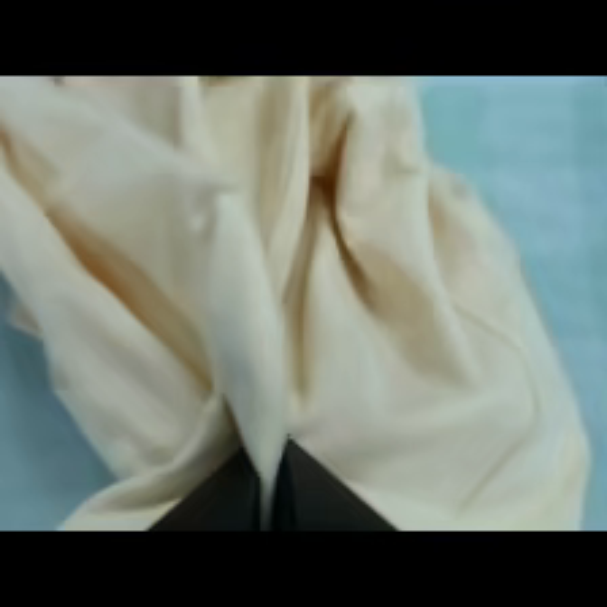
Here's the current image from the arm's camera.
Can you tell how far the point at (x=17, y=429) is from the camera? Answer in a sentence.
The point at (x=17, y=429) sits 26.7 cm from the camera.
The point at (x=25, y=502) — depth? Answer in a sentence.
From where the picture was taken, the point at (x=25, y=502) is about 26.2 cm away.
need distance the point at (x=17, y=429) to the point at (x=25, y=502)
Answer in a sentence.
The direct distance between the point at (x=17, y=429) and the point at (x=25, y=502) works out to 3.1 cm.
